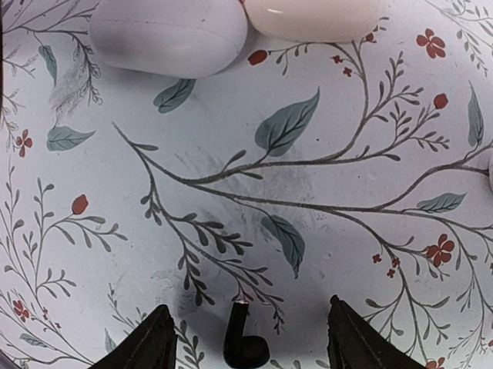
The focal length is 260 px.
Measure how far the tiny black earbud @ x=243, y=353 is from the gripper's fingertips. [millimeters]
approx 22 mm

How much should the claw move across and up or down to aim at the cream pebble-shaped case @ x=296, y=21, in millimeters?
It needs 16 mm to the right and 104 mm up.

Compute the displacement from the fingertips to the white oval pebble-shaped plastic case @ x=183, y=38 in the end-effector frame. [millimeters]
22 mm to the left, 98 mm up and 26 mm forward, gripper frame.

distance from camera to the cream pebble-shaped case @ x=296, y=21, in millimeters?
Around 77 mm.

